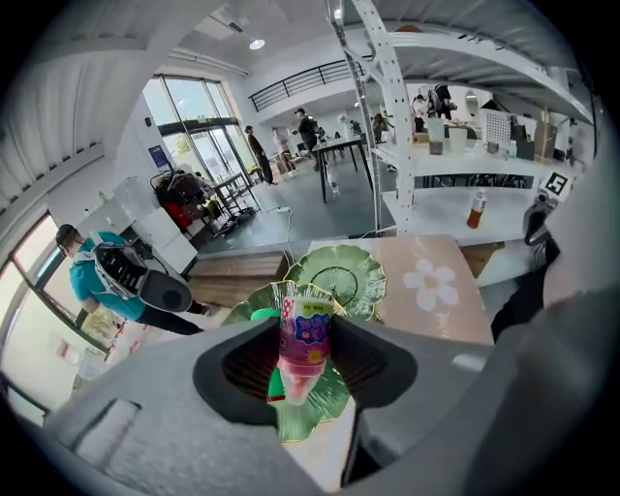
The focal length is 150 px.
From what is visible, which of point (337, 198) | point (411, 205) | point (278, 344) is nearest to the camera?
point (278, 344)

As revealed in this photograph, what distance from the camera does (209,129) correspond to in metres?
3.148

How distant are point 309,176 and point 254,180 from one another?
232.8 centimetres

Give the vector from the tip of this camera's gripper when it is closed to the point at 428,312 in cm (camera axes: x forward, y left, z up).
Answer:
(19.1, -31.3, -12.4)

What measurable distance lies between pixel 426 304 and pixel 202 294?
226.8 centimetres

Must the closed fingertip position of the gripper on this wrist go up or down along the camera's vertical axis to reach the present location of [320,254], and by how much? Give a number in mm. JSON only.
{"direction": "up", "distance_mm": 32}

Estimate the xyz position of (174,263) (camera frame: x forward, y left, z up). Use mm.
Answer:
(1862, 2104, -282)

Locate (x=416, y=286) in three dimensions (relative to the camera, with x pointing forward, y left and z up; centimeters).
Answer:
(36.8, -32.4, -12.2)

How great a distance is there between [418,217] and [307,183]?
269.5 cm

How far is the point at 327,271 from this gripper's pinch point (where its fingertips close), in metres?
0.202

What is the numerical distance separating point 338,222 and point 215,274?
5.612 ft

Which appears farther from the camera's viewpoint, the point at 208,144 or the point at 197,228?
the point at 208,144

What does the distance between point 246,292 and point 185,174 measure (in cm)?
222.2

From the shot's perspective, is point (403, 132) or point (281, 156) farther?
point (281, 156)

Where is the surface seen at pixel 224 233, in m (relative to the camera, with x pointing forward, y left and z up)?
(2.459, 1.503, 0.210)

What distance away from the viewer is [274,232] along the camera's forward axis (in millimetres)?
1894

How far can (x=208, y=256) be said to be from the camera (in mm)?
2105

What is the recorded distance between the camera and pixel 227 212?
3127mm

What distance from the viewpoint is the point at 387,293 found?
389 mm

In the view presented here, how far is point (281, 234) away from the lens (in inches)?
71.19

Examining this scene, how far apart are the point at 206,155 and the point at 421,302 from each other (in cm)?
496.1

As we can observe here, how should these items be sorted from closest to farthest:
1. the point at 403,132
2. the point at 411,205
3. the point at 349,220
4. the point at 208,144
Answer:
the point at 403,132 < the point at 411,205 < the point at 349,220 < the point at 208,144

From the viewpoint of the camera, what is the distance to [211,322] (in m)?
1.399

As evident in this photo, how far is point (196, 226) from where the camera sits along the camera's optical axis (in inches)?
98.63

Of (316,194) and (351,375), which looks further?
(316,194)

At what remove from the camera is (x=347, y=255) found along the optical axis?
314 mm

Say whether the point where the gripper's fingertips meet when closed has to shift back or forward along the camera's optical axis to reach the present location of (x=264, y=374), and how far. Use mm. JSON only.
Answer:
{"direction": "back", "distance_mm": 40}
